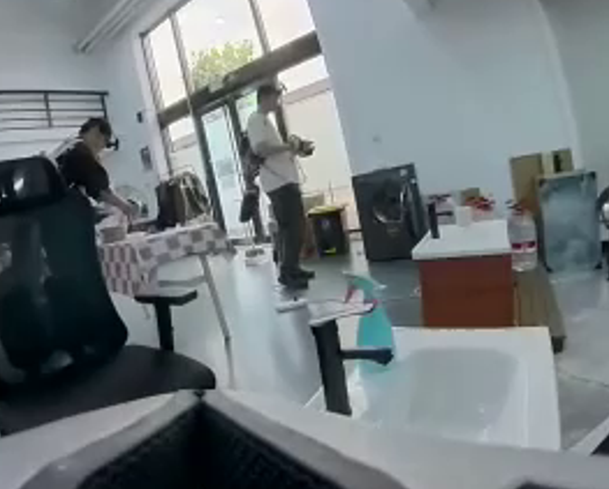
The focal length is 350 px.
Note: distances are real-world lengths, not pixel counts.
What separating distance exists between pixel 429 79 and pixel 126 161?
5365 mm

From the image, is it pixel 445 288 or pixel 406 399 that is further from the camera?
pixel 445 288

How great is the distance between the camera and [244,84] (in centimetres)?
506.6

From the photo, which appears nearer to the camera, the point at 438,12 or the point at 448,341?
the point at 448,341

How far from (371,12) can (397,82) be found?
887 mm

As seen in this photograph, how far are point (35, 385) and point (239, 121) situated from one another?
5192 mm

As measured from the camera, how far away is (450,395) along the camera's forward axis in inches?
25.77

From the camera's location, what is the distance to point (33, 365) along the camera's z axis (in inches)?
31.70

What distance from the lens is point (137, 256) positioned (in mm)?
1593

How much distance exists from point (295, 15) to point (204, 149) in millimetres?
2608

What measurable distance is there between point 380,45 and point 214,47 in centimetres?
283.8

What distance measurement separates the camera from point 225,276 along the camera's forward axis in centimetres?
394.6

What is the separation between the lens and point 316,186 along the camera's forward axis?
16.709 ft

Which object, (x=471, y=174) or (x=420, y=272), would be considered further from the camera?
(x=471, y=174)

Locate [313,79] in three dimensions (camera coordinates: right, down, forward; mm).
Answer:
(212, -2256, 4655)

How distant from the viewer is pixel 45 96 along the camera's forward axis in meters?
4.871

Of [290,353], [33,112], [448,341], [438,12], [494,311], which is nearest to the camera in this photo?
[448,341]

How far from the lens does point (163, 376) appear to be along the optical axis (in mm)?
829

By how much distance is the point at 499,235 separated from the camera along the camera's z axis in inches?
67.20

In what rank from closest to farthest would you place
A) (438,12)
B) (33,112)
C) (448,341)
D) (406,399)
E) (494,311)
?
(406,399) → (448,341) → (494,311) → (438,12) → (33,112)

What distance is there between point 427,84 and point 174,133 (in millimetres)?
4267

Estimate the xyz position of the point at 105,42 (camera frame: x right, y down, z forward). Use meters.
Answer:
(-3.794, -4.157, 5.593)

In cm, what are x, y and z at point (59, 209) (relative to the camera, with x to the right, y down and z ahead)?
(-79.5, -11.0, 95.0)
